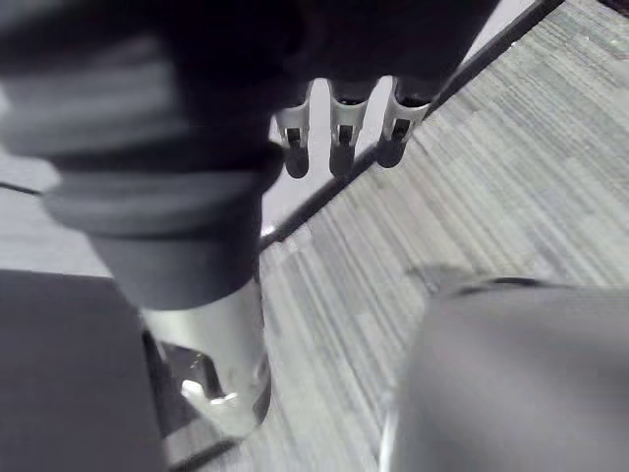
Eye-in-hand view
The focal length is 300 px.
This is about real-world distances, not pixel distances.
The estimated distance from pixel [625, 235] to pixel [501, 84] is 37.9 centimeters.
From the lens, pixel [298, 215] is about 72.3 centimeters away.
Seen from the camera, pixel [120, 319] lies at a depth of 68.9 centimeters.
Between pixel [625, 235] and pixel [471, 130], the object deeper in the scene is pixel [471, 130].
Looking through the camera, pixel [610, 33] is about 52.1 centimeters away.
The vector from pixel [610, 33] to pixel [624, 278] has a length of 44.8 centimeters.
